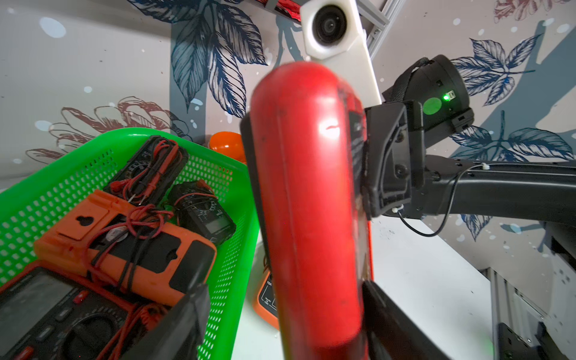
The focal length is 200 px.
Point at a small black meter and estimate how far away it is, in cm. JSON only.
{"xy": [202, 214], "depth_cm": 33.4}
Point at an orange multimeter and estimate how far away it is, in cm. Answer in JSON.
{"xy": [124, 243], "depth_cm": 22.9}
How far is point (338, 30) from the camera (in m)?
0.133
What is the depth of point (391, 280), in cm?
45.6
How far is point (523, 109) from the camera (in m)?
0.533
